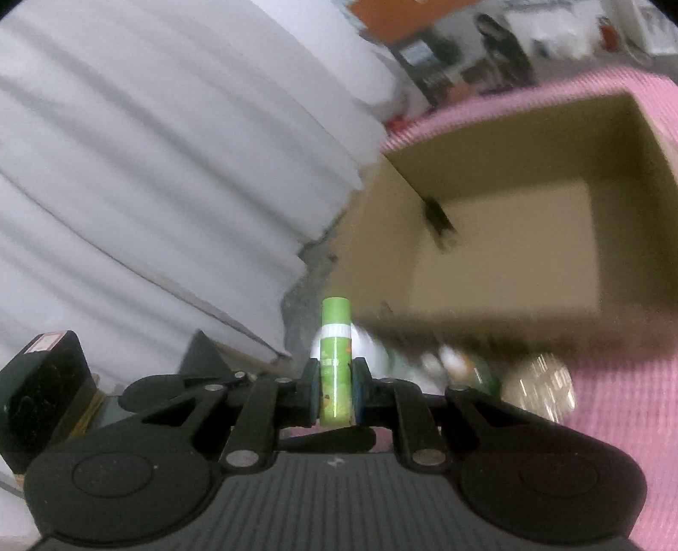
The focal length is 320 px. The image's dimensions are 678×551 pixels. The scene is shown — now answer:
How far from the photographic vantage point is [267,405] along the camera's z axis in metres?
0.075

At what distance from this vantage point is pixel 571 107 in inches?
8.30

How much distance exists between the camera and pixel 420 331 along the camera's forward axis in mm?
250

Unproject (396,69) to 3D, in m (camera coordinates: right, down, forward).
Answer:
(0.320, -1.157, 1.511)

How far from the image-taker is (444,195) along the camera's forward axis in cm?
39.0

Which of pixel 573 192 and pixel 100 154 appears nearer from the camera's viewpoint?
pixel 573 192

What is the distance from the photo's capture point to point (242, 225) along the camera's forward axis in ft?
4.024

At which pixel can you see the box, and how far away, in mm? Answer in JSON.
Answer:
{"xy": [501, 255], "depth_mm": 307}

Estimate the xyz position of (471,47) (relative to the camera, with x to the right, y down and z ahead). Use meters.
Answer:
(0.437, -0.761, 0.795)

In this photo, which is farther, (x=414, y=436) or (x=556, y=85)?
(x=556, y=85)

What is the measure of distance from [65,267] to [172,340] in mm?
469

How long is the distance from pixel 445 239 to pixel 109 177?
3.528 ft

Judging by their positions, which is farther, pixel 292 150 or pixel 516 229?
pixel 292 150

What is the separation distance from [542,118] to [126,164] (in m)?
1.172

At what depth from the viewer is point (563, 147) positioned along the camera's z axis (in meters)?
0.252

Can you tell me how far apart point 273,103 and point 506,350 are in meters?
1.301

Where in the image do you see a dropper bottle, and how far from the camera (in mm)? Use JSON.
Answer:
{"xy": [467, 370], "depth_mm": 200}

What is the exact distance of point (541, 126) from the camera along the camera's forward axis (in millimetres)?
247

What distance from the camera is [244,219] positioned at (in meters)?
1.235

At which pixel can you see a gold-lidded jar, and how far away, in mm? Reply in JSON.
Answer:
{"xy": [546, 386], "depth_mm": 180}

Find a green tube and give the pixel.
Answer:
(336,327)
